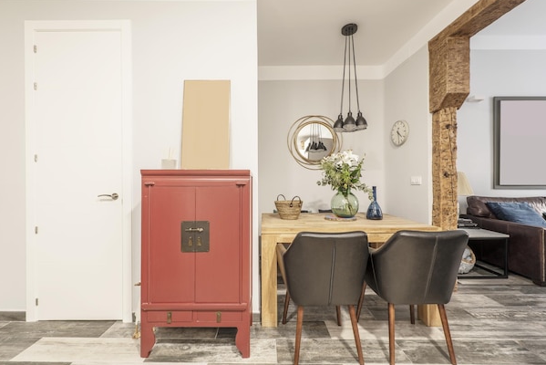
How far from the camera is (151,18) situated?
7.80ft

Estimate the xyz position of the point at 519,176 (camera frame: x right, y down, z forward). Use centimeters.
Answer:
(370, -9, 417)

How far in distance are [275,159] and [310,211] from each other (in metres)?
0.97

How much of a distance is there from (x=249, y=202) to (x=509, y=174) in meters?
4.35

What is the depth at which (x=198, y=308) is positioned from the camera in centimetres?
189

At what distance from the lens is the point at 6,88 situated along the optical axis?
236 centimetres

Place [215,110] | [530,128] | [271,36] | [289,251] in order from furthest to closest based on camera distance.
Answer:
[530,128] → [271,36] → [215,110] → [289,251]

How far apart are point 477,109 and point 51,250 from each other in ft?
18.3

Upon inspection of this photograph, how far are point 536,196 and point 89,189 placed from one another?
576 cm

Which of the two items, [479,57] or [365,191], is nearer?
[365,191]

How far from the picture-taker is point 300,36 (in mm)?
3479

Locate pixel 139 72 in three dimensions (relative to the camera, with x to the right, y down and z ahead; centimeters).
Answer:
(-114, -94, 238)

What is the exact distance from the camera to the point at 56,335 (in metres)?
2.15

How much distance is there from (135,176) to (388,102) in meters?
3.62

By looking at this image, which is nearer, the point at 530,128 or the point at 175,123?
the point at 175,123

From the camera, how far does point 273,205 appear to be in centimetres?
439

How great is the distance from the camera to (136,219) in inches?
93.2

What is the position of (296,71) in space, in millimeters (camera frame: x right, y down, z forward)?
(373, -1745, 4365)

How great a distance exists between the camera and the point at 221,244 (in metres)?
1.89

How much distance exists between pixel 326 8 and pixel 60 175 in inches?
119

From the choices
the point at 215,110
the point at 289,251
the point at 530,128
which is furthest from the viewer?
the point at 530,128

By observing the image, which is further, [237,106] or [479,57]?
[479,57]

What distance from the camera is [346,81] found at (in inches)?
172
